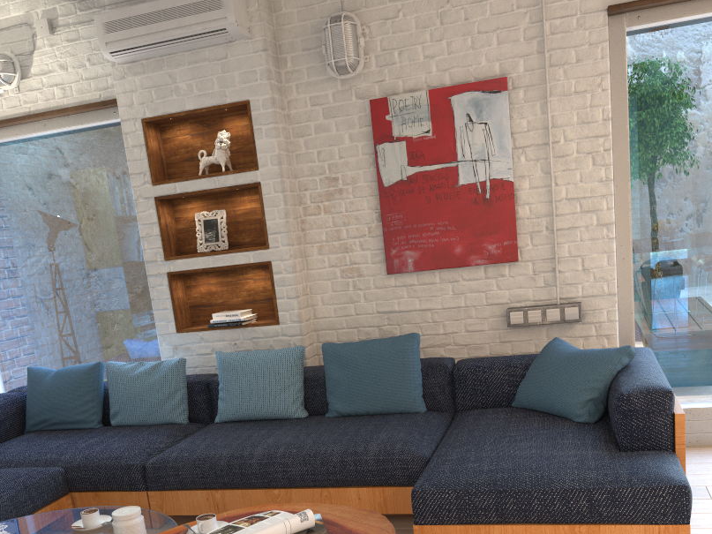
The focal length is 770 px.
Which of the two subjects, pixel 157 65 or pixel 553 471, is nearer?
pixel 553 471

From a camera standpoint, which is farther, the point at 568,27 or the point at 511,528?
the point at 568,27

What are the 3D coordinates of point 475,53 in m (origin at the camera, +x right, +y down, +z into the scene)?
(0.63, -1.10, 4.34)

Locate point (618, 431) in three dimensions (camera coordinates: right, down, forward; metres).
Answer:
(1.07, 0.66, 3.06)

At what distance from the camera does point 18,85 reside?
504cm

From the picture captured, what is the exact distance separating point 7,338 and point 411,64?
3314 millimetres

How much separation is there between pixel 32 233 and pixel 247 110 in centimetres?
178

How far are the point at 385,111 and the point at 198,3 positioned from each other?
1.11 meters

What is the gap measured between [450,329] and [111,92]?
8.20 ft

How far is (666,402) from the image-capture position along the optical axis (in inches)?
117

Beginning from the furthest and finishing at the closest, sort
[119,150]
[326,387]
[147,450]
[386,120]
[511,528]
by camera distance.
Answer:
1. [119,150]
2. [386,120]
3. [326,387]
4. [147,450]
5. [511,528]

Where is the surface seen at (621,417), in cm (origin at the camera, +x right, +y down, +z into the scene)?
(107, 60, 304)

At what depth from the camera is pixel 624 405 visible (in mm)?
3024

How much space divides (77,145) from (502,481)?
143 inches

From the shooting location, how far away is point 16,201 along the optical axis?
5.29 m

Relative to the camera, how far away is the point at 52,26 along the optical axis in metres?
5.01

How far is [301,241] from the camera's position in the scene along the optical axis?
4.67 metres

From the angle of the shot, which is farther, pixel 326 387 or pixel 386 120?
pixel 386 120

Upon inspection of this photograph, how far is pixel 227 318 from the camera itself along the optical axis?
465cm

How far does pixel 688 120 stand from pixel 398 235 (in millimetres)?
1599

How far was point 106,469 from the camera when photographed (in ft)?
12.2

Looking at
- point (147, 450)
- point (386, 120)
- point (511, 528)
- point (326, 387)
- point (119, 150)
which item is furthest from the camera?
point (119, 150)

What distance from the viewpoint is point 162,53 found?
4.59 meters
